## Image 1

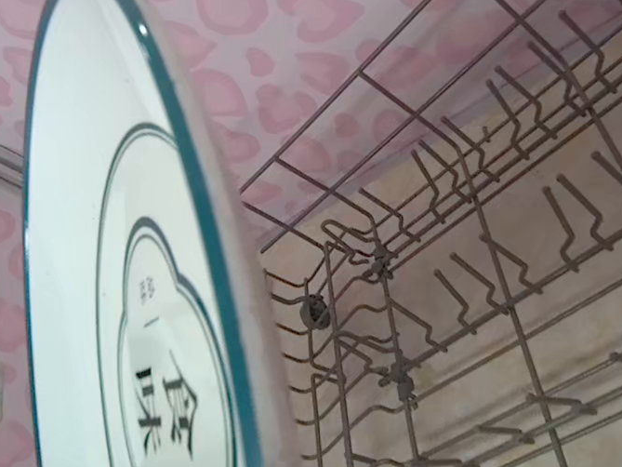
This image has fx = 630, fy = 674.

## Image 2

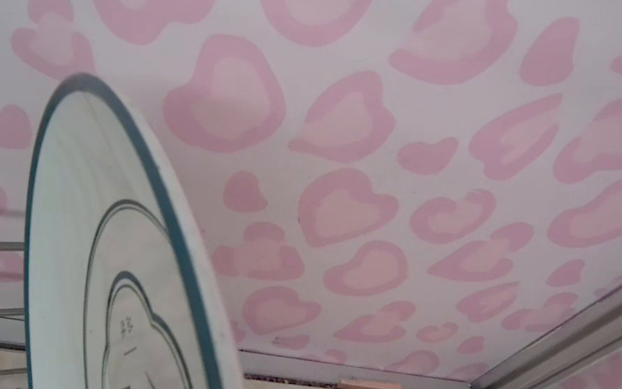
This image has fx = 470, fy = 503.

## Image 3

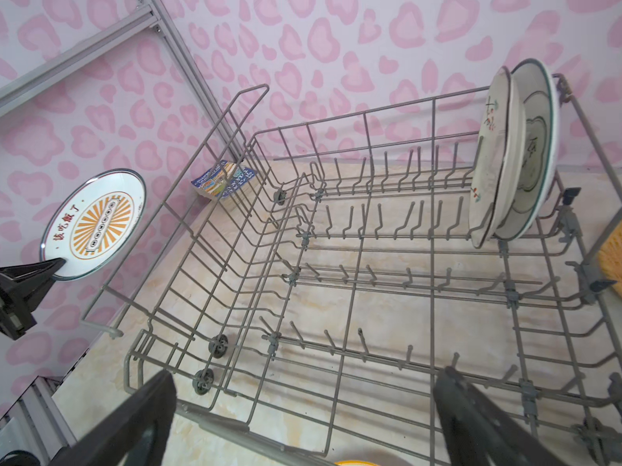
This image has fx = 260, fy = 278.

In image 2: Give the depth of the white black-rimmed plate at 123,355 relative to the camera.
Roughly 146mm.
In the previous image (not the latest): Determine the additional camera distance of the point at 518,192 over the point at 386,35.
It's 96mm deeper.
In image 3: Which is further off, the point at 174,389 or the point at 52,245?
Probably the point at 52,245.
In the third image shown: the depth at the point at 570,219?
That's 320mm.
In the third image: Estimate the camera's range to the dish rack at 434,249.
Approximately 426mm.
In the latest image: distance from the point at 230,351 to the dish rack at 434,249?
Around 372mm.
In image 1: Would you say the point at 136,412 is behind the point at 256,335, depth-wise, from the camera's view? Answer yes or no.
Yes.
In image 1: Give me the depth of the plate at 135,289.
Depth: 163mm.
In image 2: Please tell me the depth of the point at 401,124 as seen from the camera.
305mm.
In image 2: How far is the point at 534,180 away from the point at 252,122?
Looks like 204mm.
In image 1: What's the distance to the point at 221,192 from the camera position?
That's 75mm.
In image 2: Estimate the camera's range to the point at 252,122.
Maybe 287mm.
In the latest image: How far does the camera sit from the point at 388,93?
I'd say 534mm.
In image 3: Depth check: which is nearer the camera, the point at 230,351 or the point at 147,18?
It's the point at 230,351.
